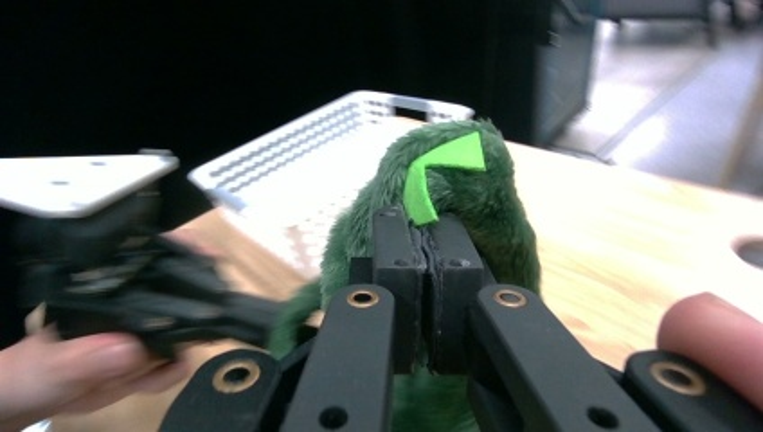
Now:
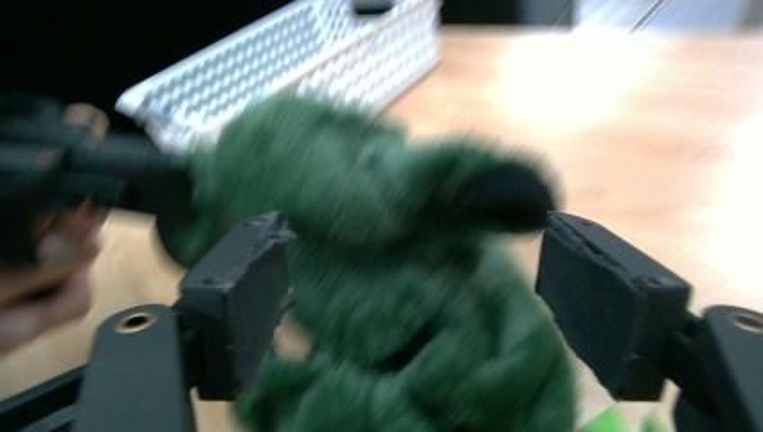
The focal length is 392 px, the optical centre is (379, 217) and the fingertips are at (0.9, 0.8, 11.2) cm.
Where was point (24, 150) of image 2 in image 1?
[185, 303]
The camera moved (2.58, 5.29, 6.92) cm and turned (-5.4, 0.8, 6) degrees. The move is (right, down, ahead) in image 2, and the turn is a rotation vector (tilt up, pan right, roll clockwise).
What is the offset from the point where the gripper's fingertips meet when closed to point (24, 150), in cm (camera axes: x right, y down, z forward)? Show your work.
Same point in image 1: (185, 303)
Lens distortion: small
Corrected for the turn = (185, 303) rotated by (5.4, -0.8, -6) degrees = (190, 285)
Parallax in x = 190 − 24 = 166 px
Pixels from centre = 190 − 379 = -189 px
Depth = (focal length × move right − pixels from centre × move ahead) ÷ parallax = (392 × 2.58 − (-189) × 6.92) ÷ 166 = (1011.36 − (-1307.88)) ÷ 166 = 2319.24 ÷ 166 = 14.0 cm
Right of the camera = (x − centre x) × depth ÷ focal length = (24 − 379) × 14.0 ÷ 392 = -12.7 cm
Down from the camera = (y − centre y) × depth ÷ focal length = (150 − 217) × 14.0 ÷ 392 = -2.4 cm
Offset = (right, down, depth) − fingertips = (-12.7, -2.4, 14.0) − (0.9, 0.8, 11.2) = (-13.6, -3.2, 2.8) cm
Between the fingers? no
